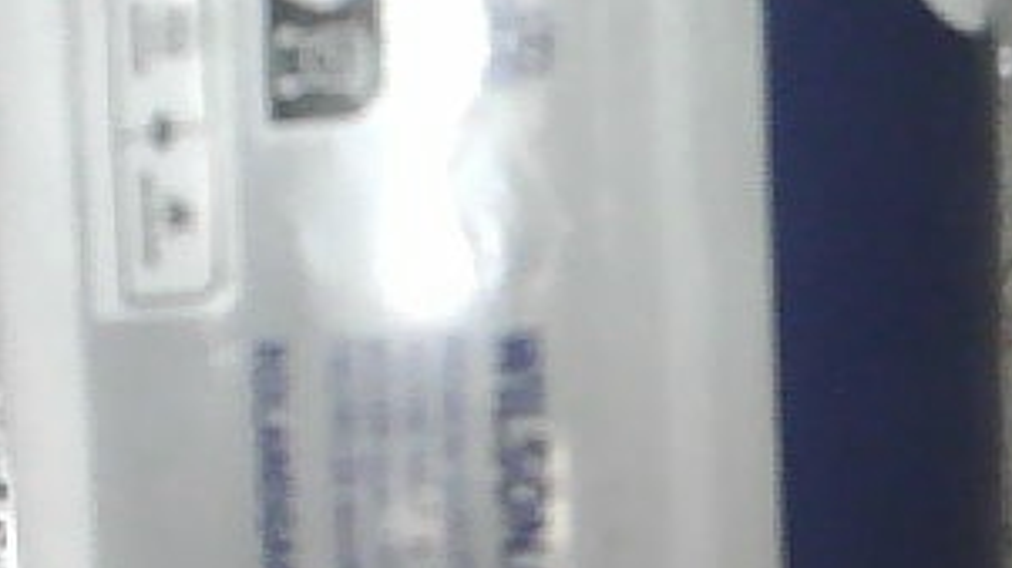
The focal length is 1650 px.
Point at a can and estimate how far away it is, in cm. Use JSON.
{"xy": [485, 126], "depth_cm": 7.6}
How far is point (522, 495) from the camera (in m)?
0.078
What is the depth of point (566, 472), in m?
0.078
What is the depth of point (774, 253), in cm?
7.6
